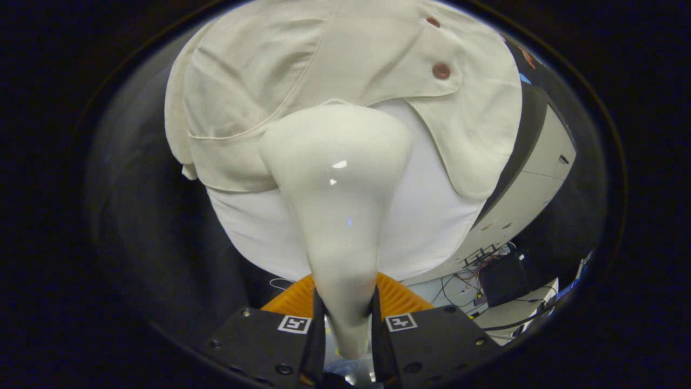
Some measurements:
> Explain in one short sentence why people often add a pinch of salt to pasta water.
Salting the water seasons the pasta as it cooks.
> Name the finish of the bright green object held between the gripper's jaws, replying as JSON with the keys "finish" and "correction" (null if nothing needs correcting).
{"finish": "glossy", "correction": "The held object is white, not bright green."}
> which one is more distant point column 245, row 233 or point column 245, row 134
Point column 245, row 233
> How far from the camera would you say the spot located at column 426, row 216 is (cm)?
17.7 cm
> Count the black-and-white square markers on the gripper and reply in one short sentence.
There are two black-and-white square markers on the gripper.
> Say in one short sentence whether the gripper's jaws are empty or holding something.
The gripper's jaws are closed around a glossy white object.
> Let me know the depth of point column 445, row 165. (Unit: cm)
14.2 cm
> If I'm looking through this camera, how far away is point column 386, row 241 (cm)?
19.4 cm
